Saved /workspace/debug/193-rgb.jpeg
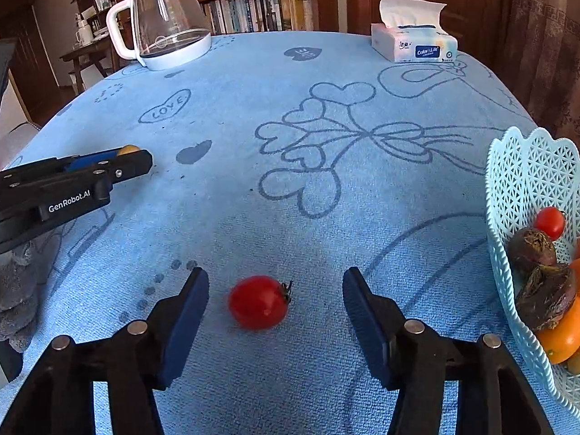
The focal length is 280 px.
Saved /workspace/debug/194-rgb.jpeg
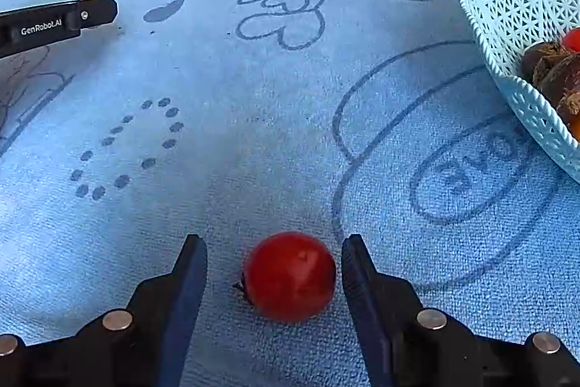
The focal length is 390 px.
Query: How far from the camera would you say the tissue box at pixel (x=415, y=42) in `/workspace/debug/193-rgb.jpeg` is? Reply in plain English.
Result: From where the picture was taken, the tissue box at pixel (x=415, y=42) in `/workspace/debug/193-rgb.jpeg` is about 0.328 meters away.
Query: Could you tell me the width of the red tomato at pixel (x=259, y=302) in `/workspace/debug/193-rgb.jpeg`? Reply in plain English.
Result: The width of the red tomato at pixel (x=259, y=302) in `/workspace/debug/193-rgb.jpeg` is 0.030 meters.
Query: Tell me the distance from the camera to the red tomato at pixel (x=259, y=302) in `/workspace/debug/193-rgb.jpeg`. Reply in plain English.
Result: The red tomato at pixel (x=259, y=302) in `/workspace/debug/193-rgb.jpeg` is at a depth of 0.123 meters.
